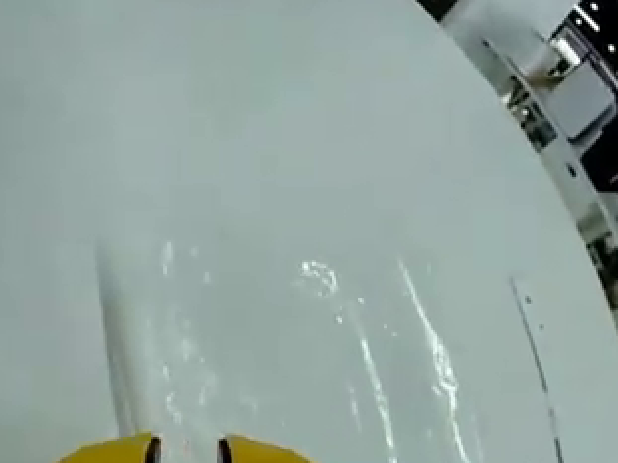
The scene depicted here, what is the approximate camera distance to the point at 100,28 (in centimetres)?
24.8

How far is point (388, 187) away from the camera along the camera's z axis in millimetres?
346

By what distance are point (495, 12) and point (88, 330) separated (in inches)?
118.29

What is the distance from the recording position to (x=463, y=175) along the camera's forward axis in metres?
0.480

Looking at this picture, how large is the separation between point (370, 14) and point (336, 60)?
320mm

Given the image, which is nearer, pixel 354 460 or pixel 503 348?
pixel 354 460

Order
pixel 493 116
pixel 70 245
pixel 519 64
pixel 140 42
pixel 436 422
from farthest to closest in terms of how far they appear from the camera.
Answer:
pixel 519 64 > pixel 493 116 > pixel 140 42 > pixel 436 422 > pixel 70 245

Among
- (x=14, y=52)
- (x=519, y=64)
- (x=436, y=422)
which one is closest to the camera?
(x=14, y=52)

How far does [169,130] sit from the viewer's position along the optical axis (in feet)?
0.761

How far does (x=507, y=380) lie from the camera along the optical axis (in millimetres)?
325

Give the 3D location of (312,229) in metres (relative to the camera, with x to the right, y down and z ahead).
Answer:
(0.003, -0.001, 0.260)

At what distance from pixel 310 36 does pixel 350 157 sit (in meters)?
0.193

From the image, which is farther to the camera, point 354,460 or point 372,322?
point 372,322

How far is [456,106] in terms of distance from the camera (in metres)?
0.642

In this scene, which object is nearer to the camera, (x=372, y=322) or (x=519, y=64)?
(x=372, y=322)

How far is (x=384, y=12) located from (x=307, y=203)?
663mm

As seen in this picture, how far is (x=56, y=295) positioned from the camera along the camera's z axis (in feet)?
0.476

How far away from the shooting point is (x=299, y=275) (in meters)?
0.233

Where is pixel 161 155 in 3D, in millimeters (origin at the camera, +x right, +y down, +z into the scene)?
(-80, -42, 218)

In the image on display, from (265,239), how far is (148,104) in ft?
0.357

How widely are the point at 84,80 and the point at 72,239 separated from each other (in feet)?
0.370

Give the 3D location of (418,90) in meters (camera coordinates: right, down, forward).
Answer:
(0.164, -0.194, 0.560)

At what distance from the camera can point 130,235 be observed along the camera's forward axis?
0.181 m
